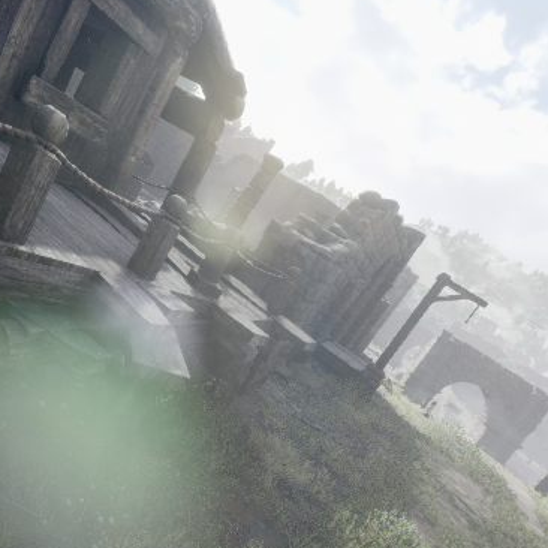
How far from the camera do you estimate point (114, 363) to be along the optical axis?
6.51 meters

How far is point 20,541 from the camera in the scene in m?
3.32

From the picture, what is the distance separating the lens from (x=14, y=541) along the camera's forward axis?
10.8 feet

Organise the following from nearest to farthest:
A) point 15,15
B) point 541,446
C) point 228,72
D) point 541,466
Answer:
point 15,15, point 228,72, point 541,446, point 541,466

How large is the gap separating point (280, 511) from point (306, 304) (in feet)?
13.1

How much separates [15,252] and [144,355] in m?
1.35

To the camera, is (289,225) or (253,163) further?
(253,163)

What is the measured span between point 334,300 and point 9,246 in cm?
1227

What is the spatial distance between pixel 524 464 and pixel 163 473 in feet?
227

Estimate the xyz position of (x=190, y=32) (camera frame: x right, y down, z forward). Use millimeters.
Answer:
(-1062, -3040, 5895)

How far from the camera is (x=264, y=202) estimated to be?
40.9 meters

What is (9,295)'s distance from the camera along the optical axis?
2647mm

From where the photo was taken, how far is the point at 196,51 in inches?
272

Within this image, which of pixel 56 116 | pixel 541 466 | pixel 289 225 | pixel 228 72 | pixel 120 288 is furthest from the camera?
pixel 541 466

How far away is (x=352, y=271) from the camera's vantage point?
1395 cm

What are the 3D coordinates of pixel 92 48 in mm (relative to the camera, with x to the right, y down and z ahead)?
(-3521, -4369, 8760)

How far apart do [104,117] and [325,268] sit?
4982mm

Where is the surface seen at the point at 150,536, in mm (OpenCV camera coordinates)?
(-1092, 2297, 4084)

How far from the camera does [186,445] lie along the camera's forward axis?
5.80 m

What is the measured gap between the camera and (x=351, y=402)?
1456 centimetres

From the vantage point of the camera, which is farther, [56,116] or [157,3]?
[157,3]

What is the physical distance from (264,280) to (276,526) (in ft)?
14.7
